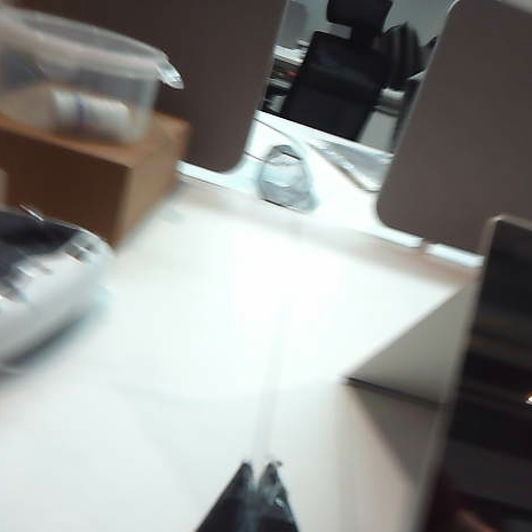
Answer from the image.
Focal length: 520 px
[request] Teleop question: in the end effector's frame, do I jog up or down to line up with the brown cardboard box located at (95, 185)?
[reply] Down.
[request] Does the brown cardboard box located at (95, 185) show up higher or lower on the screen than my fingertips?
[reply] Higher.
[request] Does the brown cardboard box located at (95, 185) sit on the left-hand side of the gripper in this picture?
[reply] Yes.
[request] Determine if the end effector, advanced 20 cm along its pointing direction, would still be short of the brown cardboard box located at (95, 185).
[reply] Yes.
